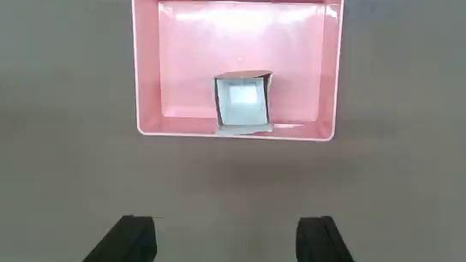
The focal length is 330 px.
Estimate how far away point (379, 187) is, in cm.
65.3
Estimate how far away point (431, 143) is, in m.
0.630
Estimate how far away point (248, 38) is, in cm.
60.3
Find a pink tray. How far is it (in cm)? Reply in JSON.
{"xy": [198, 31], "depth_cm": 60.5}
